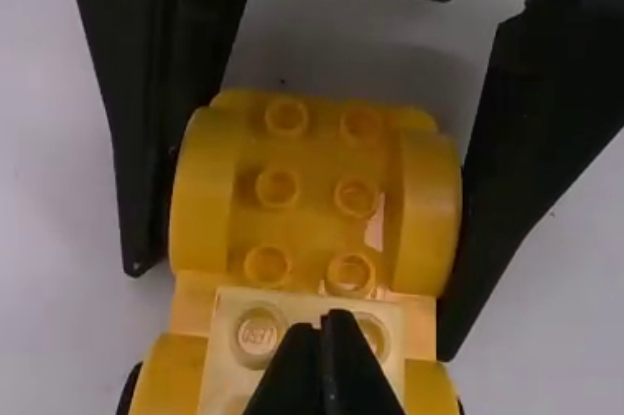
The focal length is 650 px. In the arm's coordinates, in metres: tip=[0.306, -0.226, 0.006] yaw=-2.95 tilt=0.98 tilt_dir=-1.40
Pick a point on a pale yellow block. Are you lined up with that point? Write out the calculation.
Pale yellow block: pixel (256, 333)
Spot straight below the gripper: (317, 394)
Error right in the picture ≈ -0.010 m
Error up in the picture ≈ 0.004 m
Picture right, in the arm's axes = (cos(yaw), sin(yaw)) = (cos(-2.95), sin(-2.95)) = (-0.982, -0.190)
Picture up, in the arm's axes = (-sin(yaw), cos(yaw)) = (0.190, -0.982)
Move = error right · picture right + error up · picture up = -0.010 · (-0.982, -0.190) + 0.004 · (0.190, -0.982) = (0.011, -0.002) m
New position = tip + move = (0.306, -0.226) + (0.011, -0.002) = (0.317, -0.228) m
Distance to move = √(0.011² + (-0.002)²) = 0.011 m
Lined up (within 0.02 m)? 0.011 < 0.02, so yes
